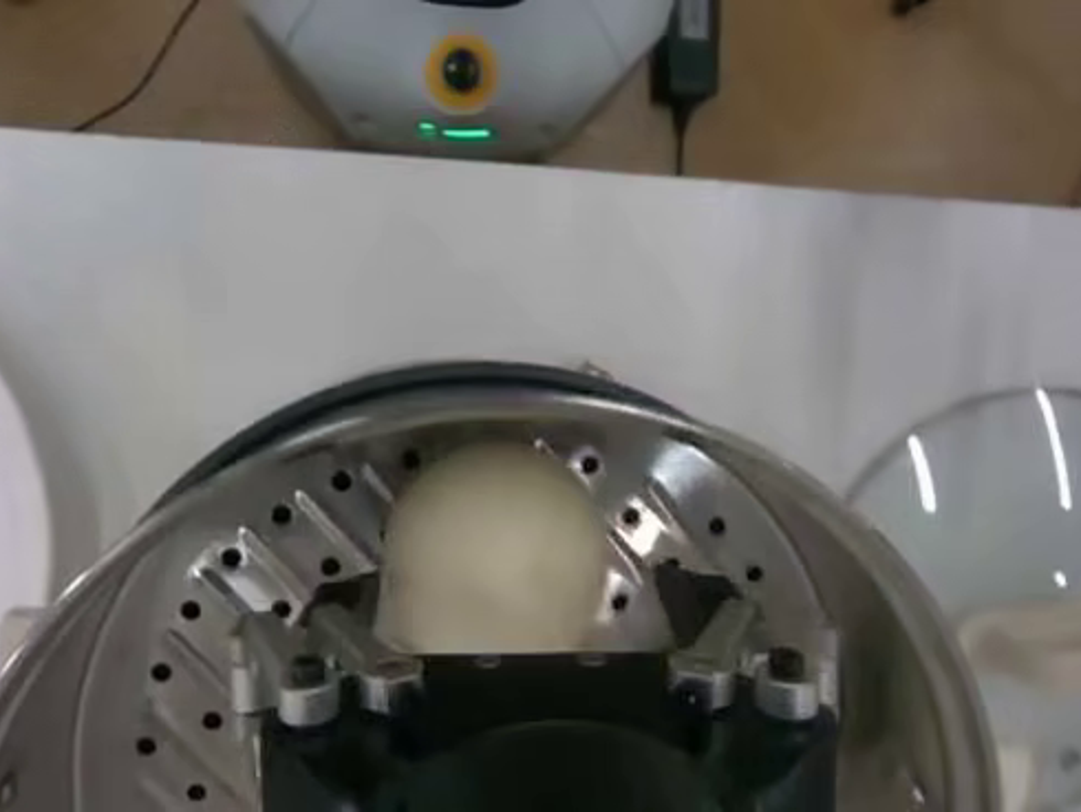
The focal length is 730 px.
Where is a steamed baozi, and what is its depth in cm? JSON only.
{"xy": [488, 548], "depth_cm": 21.0}
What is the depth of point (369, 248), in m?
0.378
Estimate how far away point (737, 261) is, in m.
0.405
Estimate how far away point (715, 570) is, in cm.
26.8
